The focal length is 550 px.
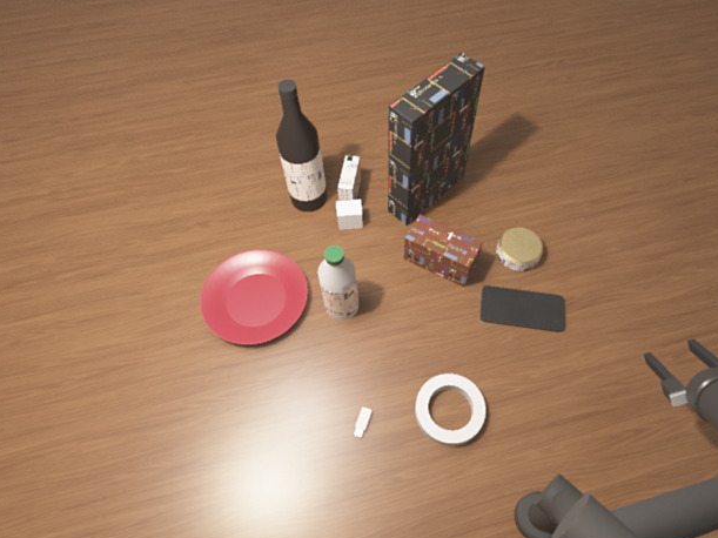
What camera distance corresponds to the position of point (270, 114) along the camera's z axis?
4.199ft

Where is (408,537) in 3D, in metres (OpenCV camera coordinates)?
(0.075, 0.405, 0.832)

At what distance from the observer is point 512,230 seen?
1.053 metres

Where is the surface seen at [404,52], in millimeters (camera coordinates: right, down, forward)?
(117, -550, 1372)

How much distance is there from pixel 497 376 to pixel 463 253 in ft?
0.740

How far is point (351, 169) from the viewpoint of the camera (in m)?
1.092

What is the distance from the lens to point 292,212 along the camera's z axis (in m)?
1.140

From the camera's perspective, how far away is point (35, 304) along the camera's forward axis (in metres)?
1.058

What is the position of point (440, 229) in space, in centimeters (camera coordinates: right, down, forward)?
(15.1, -7.4, 100.9)

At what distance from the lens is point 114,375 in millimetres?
982

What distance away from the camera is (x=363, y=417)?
36.02 inches

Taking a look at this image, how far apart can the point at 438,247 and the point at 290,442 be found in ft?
1.379

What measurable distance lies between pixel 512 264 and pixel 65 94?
3.650ft

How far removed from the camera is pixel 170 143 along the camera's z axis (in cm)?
124.6

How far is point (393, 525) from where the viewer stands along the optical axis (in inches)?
33.12

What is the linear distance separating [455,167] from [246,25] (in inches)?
29.13
